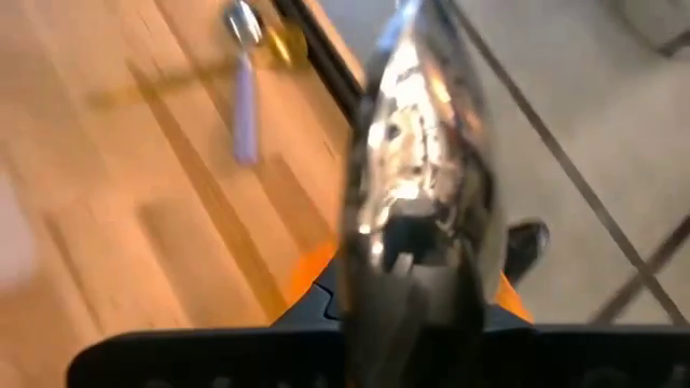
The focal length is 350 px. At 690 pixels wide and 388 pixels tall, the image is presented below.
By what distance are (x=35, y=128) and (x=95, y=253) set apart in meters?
0.100

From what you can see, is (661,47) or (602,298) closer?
(602,298)

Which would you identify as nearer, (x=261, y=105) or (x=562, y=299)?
(x=261, y=105)

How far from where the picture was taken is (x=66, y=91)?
25.6 centimetres

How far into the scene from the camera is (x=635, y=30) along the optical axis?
2.148 metres

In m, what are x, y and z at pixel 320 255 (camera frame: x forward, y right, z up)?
(0.264, -0.024, -0.047)

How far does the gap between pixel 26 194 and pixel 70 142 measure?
0.043 meters

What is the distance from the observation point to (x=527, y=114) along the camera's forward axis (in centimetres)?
165.3

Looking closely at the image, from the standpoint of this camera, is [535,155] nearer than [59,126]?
No

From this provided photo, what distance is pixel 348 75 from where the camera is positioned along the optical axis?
31.7 cm

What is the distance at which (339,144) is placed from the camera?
12.15 inches

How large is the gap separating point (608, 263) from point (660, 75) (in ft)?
4.486

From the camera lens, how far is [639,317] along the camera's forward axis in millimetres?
1489

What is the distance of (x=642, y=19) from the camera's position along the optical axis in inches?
86.23

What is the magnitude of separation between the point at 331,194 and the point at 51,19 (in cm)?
25.6

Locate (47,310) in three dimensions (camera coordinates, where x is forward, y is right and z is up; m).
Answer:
(0.214, -0.188, -0.073)

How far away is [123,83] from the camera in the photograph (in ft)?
0.884

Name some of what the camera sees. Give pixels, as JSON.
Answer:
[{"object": "silver spoon", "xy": [423, 162]}, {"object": "handle", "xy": [396, 253]}]
